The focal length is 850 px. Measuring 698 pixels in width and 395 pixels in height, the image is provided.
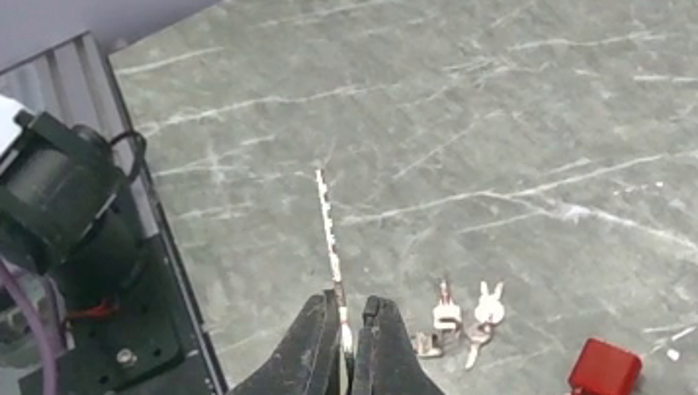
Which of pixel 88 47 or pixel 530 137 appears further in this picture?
pixel 88 47

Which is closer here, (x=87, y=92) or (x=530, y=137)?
(x=530, y=137)

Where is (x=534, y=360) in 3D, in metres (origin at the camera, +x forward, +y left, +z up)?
(0.521, -0.116, -0.101)

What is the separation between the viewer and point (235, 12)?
2.639ft

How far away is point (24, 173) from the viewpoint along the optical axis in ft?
1.704

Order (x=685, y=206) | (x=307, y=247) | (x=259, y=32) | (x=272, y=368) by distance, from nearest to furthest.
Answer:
1. (x=272, y=368)
2. (x=685, y=206)
3. (x=307, y=247)
4. (x=259, y=32)

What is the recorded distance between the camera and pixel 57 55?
827 millimetres

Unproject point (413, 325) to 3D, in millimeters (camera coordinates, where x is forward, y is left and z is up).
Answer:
(556, -43, -84)

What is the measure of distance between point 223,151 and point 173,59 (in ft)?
0.458

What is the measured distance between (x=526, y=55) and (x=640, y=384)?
0.292 m

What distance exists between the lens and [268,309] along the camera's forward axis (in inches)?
23.42

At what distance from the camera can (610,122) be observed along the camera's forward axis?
616 mm

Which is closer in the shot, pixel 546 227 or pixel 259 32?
pixel 546 227

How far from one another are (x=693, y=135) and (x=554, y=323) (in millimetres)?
178

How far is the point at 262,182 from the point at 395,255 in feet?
0.437

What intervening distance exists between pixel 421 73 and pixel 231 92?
16.7 cm

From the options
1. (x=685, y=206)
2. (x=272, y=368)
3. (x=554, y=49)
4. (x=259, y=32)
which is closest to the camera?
(x=272, y=368)

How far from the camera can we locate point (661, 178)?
1.892 feet

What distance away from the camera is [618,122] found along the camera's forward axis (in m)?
0.614

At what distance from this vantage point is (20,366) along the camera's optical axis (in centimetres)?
61.1

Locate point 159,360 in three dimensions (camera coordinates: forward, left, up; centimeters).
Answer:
(58.0, 12.8, -11.1)

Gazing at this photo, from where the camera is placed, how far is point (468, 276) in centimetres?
56.8

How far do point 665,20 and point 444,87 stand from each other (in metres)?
0.183
